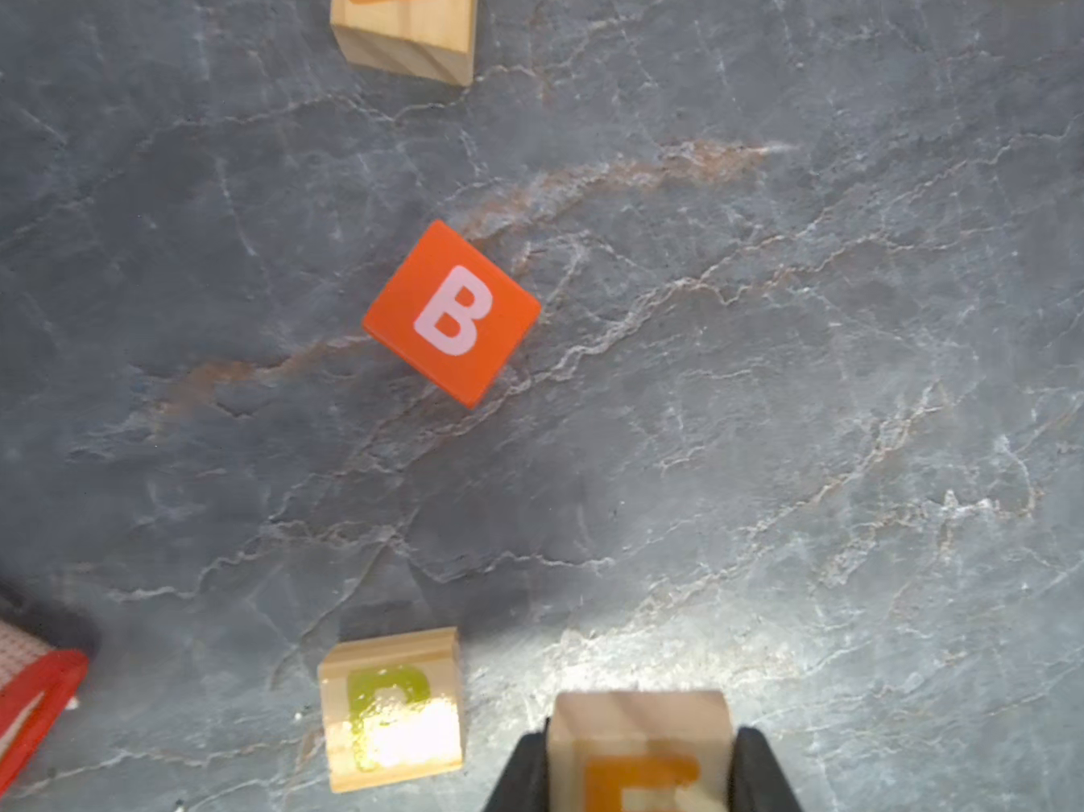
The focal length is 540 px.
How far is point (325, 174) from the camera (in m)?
0.129
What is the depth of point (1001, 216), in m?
0.169
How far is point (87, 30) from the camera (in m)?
0.118
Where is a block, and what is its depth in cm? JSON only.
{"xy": [390, 683], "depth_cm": 12.4}
